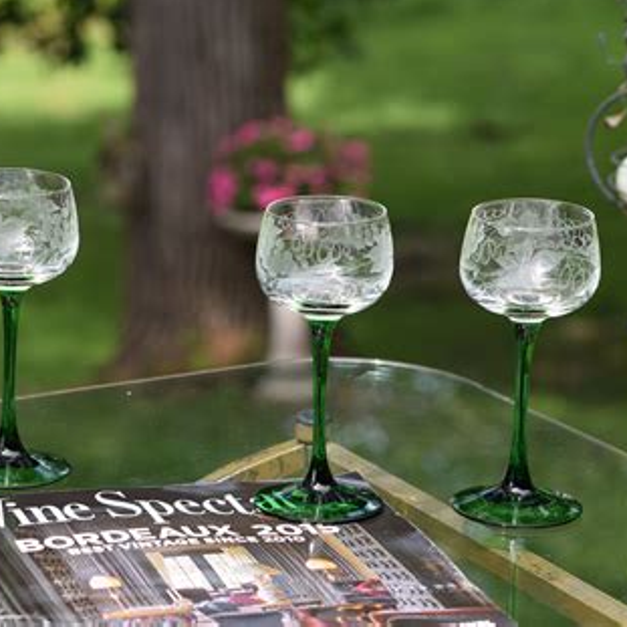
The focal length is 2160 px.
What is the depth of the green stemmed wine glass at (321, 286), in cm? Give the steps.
Edges: (325, 195), (319, 523)
Actual span ~ 33.0 cm
Span in pixels = sqrt((325 - 319)**2 + (523 - 195)**2) = 328 px
Depth = focal length * actual span / span in pixels = 2160 * 33.0 / 328 = 217.3 cm
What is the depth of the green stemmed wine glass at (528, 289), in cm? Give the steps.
Edges: (532, 197), (522, 527)
Actual span ~ 34.2 cm
Span in pixels = sqrt((532 - 522)**2 + (527 - 197)**2) = 330 px
Depth = focal length * actual span / span in pixels = 2160 * 34.2 / 330 = 223.9 cm
